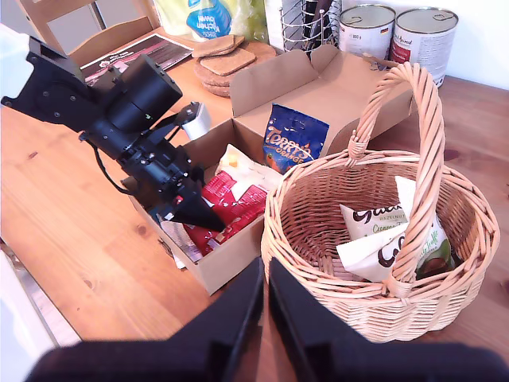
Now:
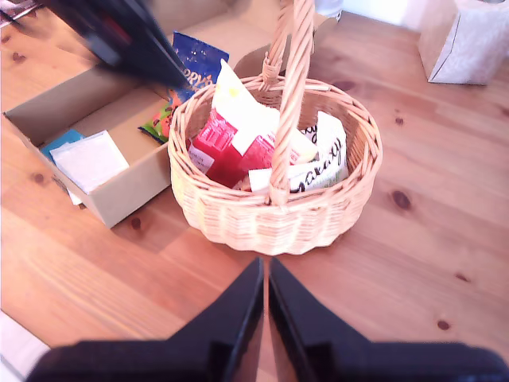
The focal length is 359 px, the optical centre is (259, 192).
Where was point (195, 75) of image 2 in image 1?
[292, 143]
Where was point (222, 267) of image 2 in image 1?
hidden
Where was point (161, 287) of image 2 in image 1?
hidden
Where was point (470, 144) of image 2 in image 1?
out of view
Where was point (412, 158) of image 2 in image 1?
out of view
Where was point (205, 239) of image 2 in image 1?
hidden
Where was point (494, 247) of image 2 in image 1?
out of view
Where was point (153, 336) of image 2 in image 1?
out of view
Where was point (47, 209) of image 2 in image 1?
[145, 261]
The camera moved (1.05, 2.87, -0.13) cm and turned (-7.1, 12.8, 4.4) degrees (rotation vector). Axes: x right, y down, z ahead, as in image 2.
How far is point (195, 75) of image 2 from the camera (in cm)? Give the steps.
In image 1: (292, 143)
Lens distortion: small
With the camera's turn undone = (292, 143) rotated by (7.1, -12.8, -4.4) degrees = (205, 97)
Disparity in y = 97 - 75 = 22 px
Pixels from centre = 97 - 192 = -95 px
Depth = (focal length · move down - pixels from centre · move ahead) / disparity = (359 · 2.87 - (-95) · (-0.13)) / 22 = (1030.33 - 12.35) / 22 = 1017.98 / 22 = 46.3 cm
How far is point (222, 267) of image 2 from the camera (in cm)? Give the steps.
In image 1: hidden, so can't triangulate
Estimated depth ≈ 40.6 cm
